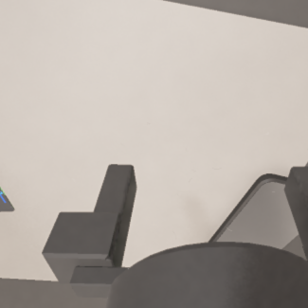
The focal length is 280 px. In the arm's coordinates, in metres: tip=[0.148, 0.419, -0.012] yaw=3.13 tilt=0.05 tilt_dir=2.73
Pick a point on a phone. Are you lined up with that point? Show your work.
Phone: at (261, 215)
Going straight down, the gripper lands at: (200, 102)
Gap right in the image ≈ 0.056 m
Gap up in the image ≈ -0.113 m
Image right, in the arm's axes = (cos(yaw), sin(yaw)) = (cos(3.13), sin(3.13)) = (-1.000, 0.012)
Image up, in the arm's axes = (-sin(yaw), cos(yaw)) = (-0.012, -1.000)
Move = gap right × image right + gap up × image up = 0.056 × (-1.000, 0.012) + (-0.113) × (-0.012, -1.000) = (-0.055, 0.114) m
Goal = tip + move = (0.148, 0.419) + (-0.055, 0.114) = (0.093, 0.533) m
Length of the move = √((-0.055)² + 0.114²) = 0.127 m
Lined up (within 0.02 m)? 0.127 ≥ 0.02, so no
